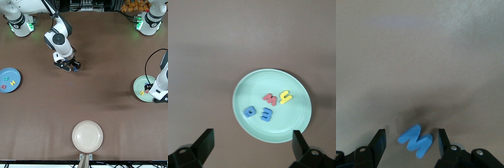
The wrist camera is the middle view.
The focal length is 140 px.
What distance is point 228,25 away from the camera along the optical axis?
34.5cm

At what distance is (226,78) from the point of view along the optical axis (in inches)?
15.15

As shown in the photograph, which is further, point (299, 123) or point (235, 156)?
point (235, 156)

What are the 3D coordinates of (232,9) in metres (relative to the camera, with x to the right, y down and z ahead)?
(-0.047, -0.180, 0.331)

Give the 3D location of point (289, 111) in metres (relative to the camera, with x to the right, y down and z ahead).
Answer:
(0.095, 0.070, 0.341)

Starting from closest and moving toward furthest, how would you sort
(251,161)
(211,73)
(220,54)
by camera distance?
(220,54) < (211,73) < (251,161)

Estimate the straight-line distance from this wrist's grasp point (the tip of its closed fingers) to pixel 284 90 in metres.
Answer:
0.191

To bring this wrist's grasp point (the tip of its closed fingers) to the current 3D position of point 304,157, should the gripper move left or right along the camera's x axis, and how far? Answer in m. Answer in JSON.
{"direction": "right", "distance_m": 0.037}

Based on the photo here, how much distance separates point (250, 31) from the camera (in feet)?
1.084

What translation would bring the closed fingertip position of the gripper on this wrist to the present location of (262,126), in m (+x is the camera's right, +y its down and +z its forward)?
(0.027, 0.056, 0.216)

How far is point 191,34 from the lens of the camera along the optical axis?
385 millimetres

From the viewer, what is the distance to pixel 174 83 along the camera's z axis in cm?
45.4

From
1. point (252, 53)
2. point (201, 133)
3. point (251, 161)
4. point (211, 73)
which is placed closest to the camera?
point (252, 53)

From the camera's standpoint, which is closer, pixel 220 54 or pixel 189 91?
pixel 220 54

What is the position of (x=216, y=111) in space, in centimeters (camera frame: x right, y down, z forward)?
(-10.9, 8.4, 42.8)

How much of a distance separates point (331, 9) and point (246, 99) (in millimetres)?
284

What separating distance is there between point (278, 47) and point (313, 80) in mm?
112

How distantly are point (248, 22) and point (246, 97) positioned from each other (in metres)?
0.191

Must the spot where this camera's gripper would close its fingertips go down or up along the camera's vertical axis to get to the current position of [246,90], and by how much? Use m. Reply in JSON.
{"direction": "up", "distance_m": 0.046}

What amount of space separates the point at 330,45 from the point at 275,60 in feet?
0.404

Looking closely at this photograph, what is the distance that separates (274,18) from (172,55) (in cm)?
32.0

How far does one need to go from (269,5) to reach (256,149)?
396 mm

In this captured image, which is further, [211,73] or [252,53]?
[211,73]

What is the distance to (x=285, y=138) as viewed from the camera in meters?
0.347

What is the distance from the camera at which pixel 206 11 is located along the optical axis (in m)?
0.354

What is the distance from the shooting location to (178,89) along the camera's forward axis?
0.455 m

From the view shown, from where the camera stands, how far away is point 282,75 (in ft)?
1.039
